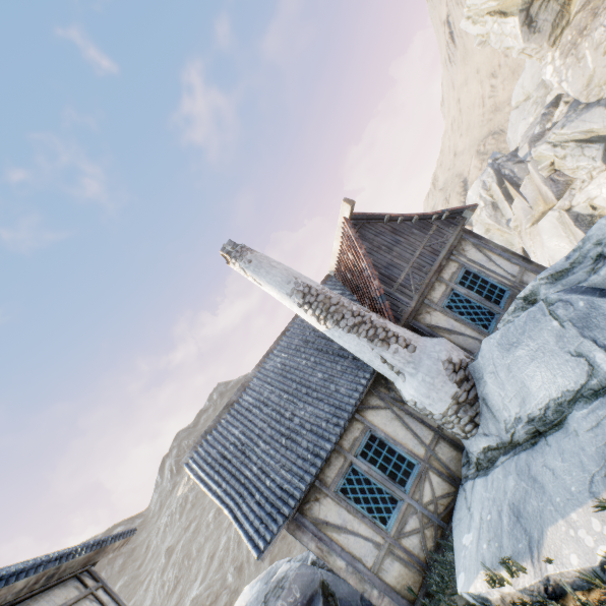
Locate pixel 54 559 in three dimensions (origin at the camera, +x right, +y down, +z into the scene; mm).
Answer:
(-3971, 4097, 5078)

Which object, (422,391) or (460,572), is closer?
(460,572)

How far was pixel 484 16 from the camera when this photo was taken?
29127mm

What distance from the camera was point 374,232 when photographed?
9401mm

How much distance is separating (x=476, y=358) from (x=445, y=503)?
3.21 meters

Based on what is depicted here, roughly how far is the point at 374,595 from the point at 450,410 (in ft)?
12.7

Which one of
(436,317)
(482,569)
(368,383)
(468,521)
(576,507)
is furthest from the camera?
(436,317)

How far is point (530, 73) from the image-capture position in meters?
34.4

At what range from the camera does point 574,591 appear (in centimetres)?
382

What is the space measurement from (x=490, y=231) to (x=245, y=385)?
34459 millimetres

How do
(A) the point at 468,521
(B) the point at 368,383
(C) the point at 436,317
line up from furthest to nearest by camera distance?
(C) the point at 436,317 → (B) the point at 368,383 → (A) the point at 468,521

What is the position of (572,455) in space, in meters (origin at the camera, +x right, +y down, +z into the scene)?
(3.68, 2.08, 4.47)

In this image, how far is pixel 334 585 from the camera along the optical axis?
7.77 metres

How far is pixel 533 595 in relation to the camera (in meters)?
4.09

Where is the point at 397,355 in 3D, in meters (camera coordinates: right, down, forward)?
(2.08, 1.17, 7.25)

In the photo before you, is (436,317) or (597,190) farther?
(597,190)

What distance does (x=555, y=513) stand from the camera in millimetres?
4276

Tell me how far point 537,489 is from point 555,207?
3003 centimetres

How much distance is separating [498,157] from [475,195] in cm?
458

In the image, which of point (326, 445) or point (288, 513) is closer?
point (288, 513)

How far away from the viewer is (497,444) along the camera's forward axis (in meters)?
6.14

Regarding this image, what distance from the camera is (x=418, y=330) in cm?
820

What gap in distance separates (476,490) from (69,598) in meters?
7.50
